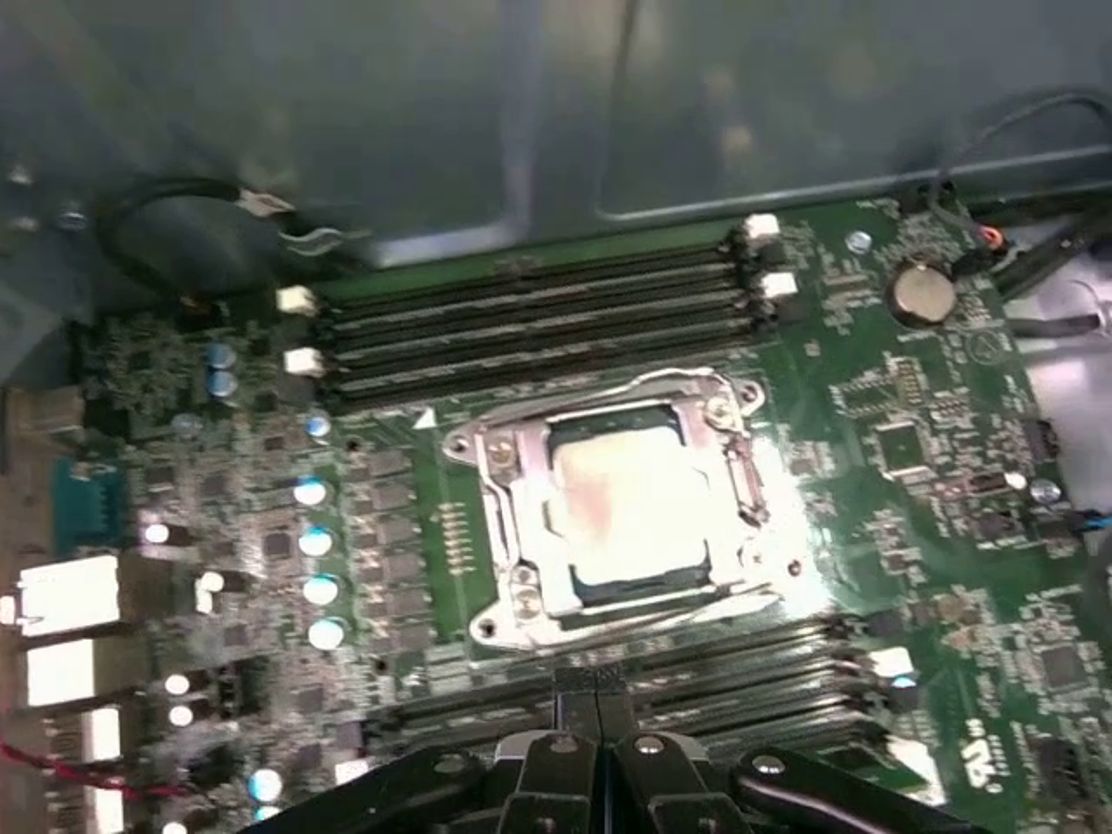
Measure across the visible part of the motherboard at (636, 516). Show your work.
Actual span ≈ 30.2 cm
Edges: (54, 516), (1071, 516)
Span in pixels = 1071 - 54 = 1017 px
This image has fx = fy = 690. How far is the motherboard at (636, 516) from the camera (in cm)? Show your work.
Depth = focal length * actual span / span in pixels = 690 * 30.2 / 1017 = 20.5 cm
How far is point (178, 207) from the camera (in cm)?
17.7
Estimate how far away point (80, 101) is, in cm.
14.1
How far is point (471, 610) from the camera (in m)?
0.203
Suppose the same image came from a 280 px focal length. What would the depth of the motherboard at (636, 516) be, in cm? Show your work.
Depth = focal length * actual span / span in pixels = 280 * 30.2 / 1017 = 8.3 cm
